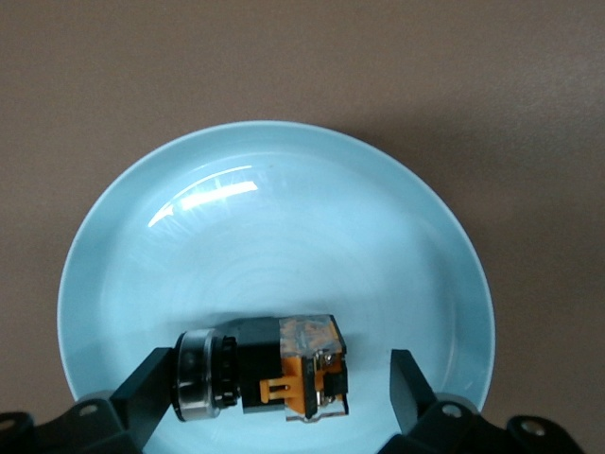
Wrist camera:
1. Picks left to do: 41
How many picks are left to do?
There are 41 picks left to do.
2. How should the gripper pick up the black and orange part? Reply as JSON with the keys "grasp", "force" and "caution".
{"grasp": "close the fingers around the solid black body", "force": "gentle but firm", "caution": "avoid pressing on the clear plastic cover or the orange tab"}
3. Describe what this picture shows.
A black and orange switch-like electrical part with a silver ring lies on a light blue plate on a brown surface, with black gripper fingers at the bottom edge.
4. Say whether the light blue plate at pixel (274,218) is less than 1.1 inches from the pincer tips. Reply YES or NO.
NO
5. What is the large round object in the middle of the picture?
A light blue plate
